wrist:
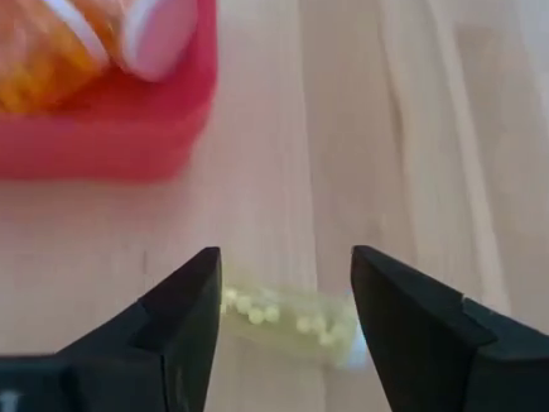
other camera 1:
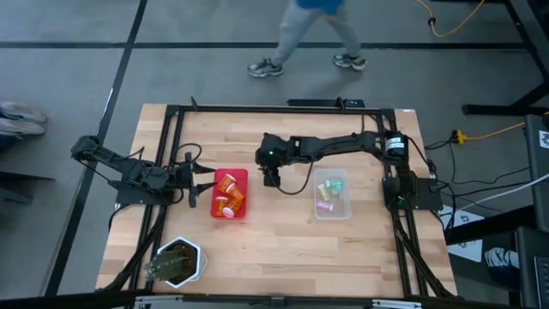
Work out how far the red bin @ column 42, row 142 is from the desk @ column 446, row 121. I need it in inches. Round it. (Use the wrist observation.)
~8 inches
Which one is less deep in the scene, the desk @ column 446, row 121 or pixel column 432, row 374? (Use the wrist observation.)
pixel column 432, row 374
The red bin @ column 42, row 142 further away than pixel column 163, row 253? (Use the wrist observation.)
no
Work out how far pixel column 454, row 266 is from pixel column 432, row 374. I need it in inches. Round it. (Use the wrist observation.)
~6 inches
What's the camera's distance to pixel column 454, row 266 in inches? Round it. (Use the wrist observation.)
~8 inches
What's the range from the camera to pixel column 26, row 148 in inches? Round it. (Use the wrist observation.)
~5 inches
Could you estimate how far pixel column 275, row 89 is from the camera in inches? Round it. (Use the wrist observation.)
~8 inches
